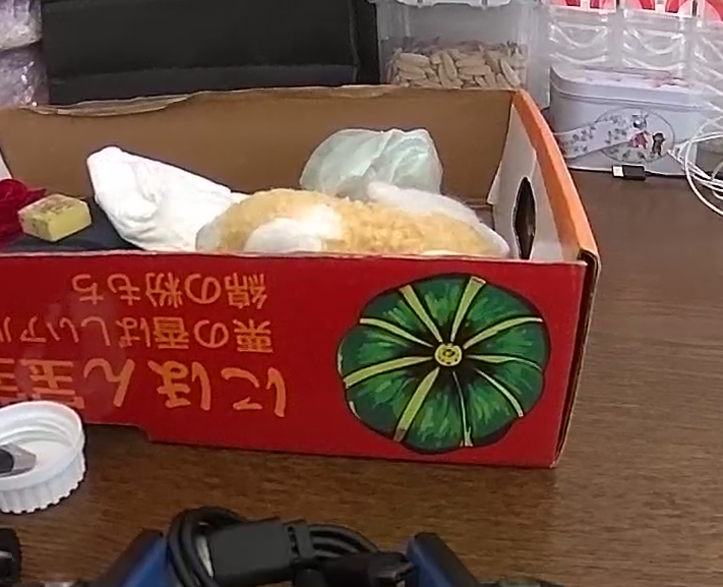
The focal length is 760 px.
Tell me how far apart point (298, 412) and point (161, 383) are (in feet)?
0.142

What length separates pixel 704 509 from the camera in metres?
0.208

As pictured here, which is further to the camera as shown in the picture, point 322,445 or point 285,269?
point 322,445

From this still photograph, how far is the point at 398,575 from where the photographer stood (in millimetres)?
130

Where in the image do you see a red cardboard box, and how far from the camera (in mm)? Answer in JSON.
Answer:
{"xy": [86, 359], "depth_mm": 225}

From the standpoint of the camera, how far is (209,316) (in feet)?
0.696

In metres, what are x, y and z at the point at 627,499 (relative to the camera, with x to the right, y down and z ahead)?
(0.082, 0.060, 0.214)

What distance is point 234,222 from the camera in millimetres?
237

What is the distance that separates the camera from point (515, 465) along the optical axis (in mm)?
227

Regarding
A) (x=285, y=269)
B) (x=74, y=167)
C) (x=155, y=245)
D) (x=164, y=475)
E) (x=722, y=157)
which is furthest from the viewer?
(x=722, y=157)

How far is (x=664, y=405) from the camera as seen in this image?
0.258 m

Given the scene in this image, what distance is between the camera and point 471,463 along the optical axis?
22.9cm

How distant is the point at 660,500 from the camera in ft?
0.698

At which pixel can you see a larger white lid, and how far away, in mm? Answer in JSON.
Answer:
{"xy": [29, 438], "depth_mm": 222}

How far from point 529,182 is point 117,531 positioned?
216mm

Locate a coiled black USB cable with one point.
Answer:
[290, 583]

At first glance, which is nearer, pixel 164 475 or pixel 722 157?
pixel 164 475

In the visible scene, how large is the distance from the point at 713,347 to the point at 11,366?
27.1cm

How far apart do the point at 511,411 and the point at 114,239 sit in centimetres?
17.8

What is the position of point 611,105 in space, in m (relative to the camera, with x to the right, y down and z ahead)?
(0.169, -0.129, 0.481)
